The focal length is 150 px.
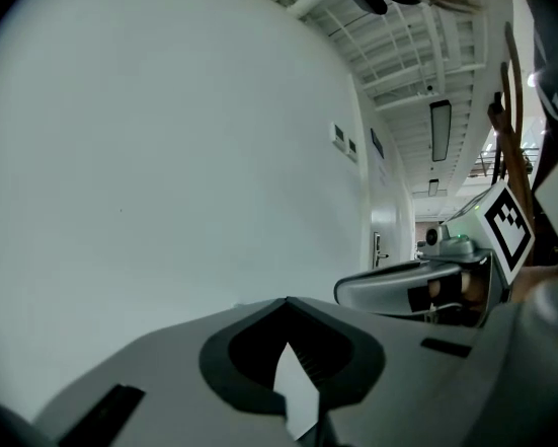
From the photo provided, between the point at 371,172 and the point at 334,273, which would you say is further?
the point at 371,172

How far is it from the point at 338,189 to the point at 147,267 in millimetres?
532

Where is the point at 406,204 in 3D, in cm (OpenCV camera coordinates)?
(218.8, -33.2, 212.9)

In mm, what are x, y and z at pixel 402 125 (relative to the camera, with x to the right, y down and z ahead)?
(1651, -1337, 1478)

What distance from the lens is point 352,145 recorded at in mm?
580

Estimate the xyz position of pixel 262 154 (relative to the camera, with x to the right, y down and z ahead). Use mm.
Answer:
(-34, -141, 295)

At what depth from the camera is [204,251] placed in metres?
0.22

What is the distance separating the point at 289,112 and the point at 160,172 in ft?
1.11

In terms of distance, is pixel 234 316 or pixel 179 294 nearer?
pixel 234 316

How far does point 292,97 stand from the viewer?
35.8 centimetres

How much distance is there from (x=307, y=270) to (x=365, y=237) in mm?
404

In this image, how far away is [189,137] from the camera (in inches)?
8.06

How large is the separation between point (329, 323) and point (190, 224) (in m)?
0.22

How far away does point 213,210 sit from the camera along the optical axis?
23.2 cm

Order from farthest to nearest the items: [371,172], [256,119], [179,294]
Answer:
[371,172]
[256,119]
[179,294]

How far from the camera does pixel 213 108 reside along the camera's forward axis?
225mm

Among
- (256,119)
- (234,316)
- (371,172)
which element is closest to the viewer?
(234,316)

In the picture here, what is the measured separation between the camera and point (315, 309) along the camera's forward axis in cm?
8.5

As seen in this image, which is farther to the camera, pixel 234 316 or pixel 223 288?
pixel 223 288

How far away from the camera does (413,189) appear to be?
3.57 metres

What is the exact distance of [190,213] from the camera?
0.690 ft

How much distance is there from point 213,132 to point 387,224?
3.785ft
